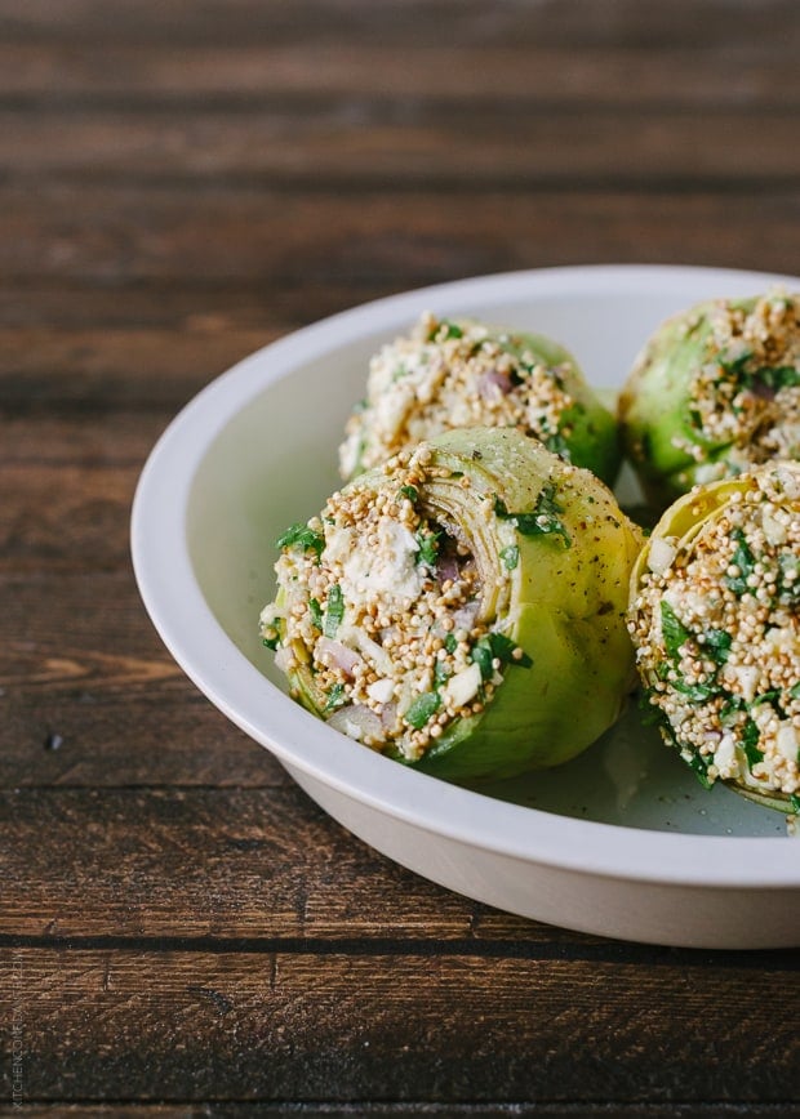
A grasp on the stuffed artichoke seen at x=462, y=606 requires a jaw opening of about 78 mm.
